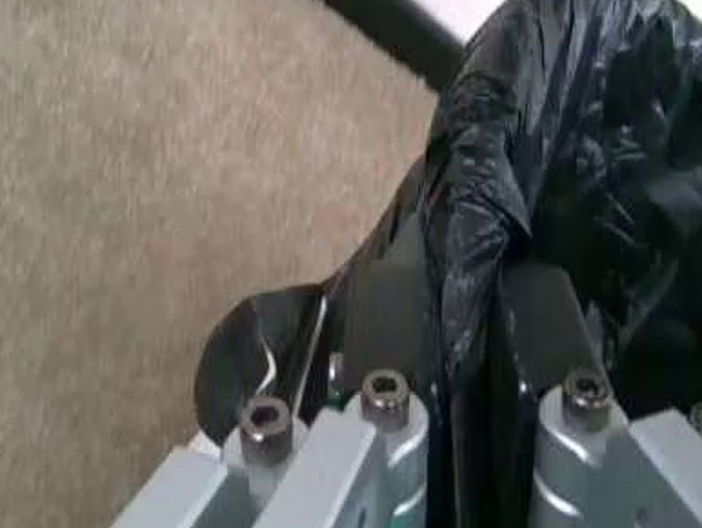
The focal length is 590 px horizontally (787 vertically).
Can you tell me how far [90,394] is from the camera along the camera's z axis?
0.343 metres

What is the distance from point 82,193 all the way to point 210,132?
9.7 centimetres

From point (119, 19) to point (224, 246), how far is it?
0.140 metres

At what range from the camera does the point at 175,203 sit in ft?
1.331

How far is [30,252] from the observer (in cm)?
34.7

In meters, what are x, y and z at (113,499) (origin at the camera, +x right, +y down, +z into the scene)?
(-0.129, 0.097, 0.335)

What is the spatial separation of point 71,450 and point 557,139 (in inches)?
11.34

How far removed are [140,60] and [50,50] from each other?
0.056m

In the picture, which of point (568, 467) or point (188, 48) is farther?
point (188, 48)

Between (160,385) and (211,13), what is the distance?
0.224 meters

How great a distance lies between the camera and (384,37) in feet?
1.835

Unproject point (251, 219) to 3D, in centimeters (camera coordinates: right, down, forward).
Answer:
(-7.1, -2.4, 43.6)

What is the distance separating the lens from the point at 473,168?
0.407 ft

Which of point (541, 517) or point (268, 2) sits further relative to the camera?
point (268, 2)

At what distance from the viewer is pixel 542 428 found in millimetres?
86

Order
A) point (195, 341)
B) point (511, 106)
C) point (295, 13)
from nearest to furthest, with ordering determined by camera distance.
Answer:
point (511, 106) → point (195, 341) → point (295, 13)

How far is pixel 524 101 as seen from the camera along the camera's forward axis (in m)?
0.137

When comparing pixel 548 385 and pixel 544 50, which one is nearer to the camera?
pixel 548 385

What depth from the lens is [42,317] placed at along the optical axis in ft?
1.119

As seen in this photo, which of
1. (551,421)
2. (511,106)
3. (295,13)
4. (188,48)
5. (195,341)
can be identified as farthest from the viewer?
(295,13)

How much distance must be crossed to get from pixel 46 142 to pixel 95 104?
3.8 cm

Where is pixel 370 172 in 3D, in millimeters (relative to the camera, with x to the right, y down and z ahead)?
(18, -60, 517)

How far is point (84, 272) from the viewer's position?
1.184 ft
